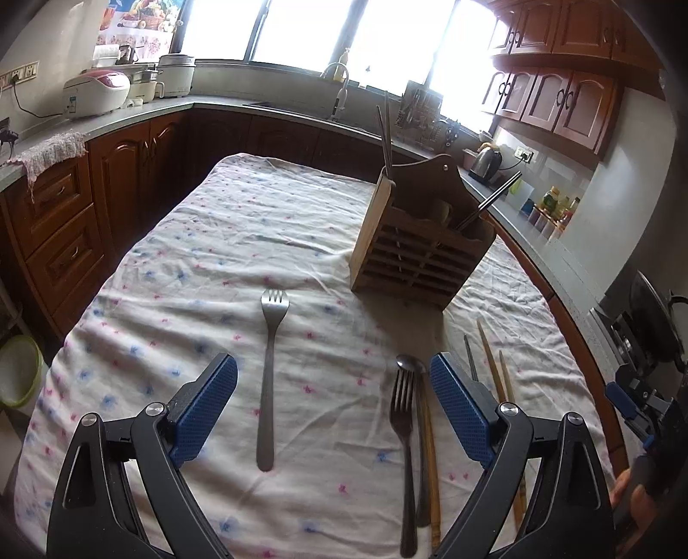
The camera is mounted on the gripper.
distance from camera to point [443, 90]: 1479 millimetres.
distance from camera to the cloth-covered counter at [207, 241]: 316 millimetres.
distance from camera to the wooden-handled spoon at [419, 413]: 220 millimetres.
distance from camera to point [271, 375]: 213 millimetres.
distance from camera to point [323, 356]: 242 millimetres.
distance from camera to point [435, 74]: 1409 millimetres.
